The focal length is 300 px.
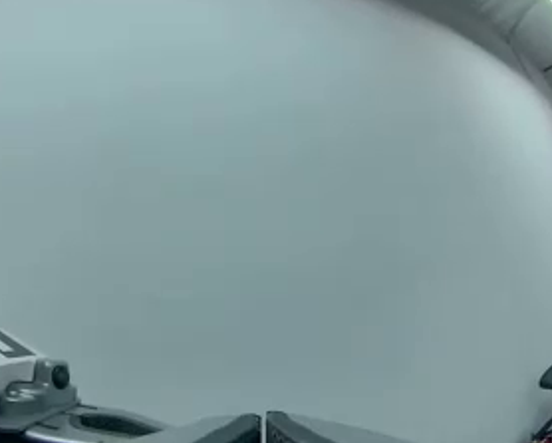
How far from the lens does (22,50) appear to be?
481 millimetres

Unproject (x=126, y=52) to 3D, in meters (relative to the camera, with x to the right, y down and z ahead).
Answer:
(-0.316, -0.374, 0.575)

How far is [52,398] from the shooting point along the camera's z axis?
143 millimetres

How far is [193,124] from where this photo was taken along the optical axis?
23.05 inches

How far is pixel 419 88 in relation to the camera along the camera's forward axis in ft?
3.30

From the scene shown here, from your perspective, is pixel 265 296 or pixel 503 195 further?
pixel 503 195

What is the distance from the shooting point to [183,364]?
0.45 meters

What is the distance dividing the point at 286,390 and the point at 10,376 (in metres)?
0.48

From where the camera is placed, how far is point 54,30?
1.714ft

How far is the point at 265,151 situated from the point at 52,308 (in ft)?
1.63

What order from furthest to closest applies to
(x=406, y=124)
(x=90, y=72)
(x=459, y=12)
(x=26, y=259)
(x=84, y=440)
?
(x=459, y=12), (x=406, y=124), (x=90, y=72), (x=26, y=259), (x=84, y=440)

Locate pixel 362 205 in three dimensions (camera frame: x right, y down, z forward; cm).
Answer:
(20.7, -4.0, 71.1)

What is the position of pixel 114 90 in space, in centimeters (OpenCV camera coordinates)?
(-31.7, -26.9, 53.9)

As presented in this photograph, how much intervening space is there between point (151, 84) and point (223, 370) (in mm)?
578

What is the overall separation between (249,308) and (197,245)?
14.8cm

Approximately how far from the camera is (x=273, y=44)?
0.75 metres

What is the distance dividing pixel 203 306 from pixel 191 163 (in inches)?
10.57

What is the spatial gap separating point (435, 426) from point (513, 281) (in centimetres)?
64.4

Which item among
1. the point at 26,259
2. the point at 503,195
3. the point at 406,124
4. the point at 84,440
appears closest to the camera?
the point at 84,440

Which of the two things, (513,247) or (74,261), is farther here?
(513,247)

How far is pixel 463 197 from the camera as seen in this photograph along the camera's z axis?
92.7 cm

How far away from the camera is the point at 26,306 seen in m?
0.37
